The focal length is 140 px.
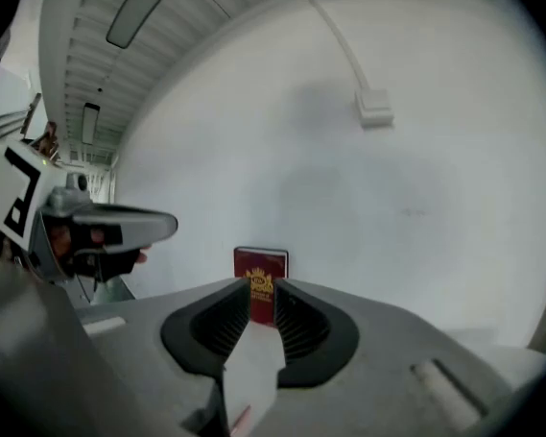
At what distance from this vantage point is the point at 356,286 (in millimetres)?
335

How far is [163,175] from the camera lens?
27.12 inches

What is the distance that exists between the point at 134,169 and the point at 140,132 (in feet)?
1.295

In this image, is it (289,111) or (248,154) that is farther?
(248,154)

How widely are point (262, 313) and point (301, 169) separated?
42.2 centimetres

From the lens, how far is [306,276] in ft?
1.278

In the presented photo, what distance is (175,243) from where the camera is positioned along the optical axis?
0.652m

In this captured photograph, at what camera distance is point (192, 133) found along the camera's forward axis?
56.8 centimetres

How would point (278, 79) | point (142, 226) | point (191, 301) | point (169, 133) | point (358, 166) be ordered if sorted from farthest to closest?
point (169, 133) > point (278, 79) > point (358, 166) > point (142, 226) > point (191, 301)

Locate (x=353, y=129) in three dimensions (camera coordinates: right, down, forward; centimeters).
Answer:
(21.2, -22.6, 31.0)

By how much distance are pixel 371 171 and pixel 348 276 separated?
0.266 metres

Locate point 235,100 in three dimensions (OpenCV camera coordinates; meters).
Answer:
(-0.142, -0.464, 0.453)

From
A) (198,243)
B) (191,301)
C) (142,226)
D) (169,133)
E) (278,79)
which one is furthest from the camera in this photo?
(169,133)

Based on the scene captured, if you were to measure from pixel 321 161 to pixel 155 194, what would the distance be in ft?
3.090

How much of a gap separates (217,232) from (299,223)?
0.311m

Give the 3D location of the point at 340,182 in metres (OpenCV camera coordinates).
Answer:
(0.169, -0.089, 0.340)

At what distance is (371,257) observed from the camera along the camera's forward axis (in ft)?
1.044

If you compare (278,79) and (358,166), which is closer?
(358,166)

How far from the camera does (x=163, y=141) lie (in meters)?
0.698

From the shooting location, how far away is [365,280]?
1.068ft

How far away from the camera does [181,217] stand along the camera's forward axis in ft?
2.010

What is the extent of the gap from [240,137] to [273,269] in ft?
1.439

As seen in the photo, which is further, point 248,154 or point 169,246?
point 169,246
